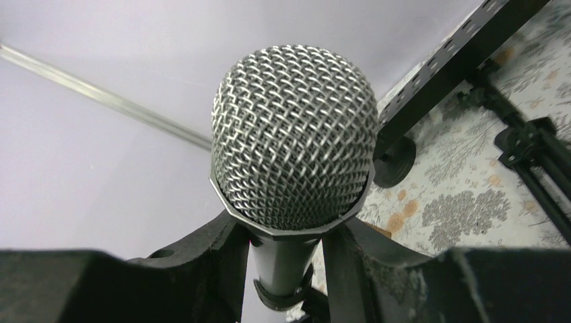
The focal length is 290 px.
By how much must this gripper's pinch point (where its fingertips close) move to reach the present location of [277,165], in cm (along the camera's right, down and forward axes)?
(-0.2, -1.8, -7.5)

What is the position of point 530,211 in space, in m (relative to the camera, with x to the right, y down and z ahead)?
(0.275, 0.053, 0.326)

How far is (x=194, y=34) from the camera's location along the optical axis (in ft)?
2.249

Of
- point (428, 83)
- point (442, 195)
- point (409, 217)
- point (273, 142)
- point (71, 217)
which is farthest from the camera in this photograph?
point (71, 217)

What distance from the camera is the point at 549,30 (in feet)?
1.325

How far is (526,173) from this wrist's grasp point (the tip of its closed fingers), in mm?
297

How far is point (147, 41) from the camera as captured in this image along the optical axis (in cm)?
71.6

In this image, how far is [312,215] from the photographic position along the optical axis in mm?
86

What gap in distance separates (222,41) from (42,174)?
0.523 m

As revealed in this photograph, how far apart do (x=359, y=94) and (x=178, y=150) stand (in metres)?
0.878

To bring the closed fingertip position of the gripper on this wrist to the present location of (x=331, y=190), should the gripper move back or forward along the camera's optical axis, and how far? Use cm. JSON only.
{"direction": "back", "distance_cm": 6.8}

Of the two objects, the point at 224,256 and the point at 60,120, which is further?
the point at 60,120

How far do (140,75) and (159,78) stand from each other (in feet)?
0.175

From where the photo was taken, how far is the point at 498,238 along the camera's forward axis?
0.345 meters

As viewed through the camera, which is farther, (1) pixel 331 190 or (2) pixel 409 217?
(2) pixel 409 217

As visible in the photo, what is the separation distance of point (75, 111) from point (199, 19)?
1.466ft

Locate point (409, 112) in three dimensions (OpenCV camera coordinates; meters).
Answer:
(0.182, -0.079, 0.438)

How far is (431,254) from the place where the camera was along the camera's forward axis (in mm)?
420

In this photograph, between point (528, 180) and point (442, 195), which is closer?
point (528, 180)

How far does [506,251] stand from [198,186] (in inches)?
34.30

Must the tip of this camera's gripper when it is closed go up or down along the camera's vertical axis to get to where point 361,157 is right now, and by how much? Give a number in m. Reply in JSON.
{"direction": "up", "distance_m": 0.020}

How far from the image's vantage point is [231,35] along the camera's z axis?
2.218 ft

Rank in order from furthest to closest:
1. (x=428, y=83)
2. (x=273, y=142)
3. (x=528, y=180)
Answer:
1. (x=428, y=83)
2. (x=528, y=180)
3. (x=273, y=142)

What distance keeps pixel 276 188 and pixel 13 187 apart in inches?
32.00

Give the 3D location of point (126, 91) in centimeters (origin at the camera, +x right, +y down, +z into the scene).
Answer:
(-47.2, -21.3, 84.3)

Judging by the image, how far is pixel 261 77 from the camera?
0.252 feet

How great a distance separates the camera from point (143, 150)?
829 mm
